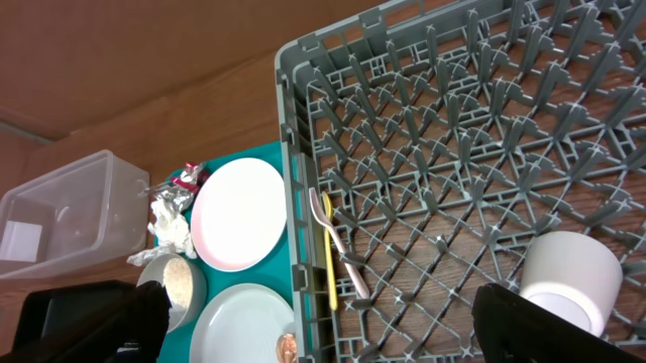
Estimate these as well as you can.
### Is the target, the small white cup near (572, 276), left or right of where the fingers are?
Right

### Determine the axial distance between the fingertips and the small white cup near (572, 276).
136 mm

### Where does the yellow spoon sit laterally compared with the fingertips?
4 mm to the right

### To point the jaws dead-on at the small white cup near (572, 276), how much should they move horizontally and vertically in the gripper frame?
204 mm to the right and 110 mm down

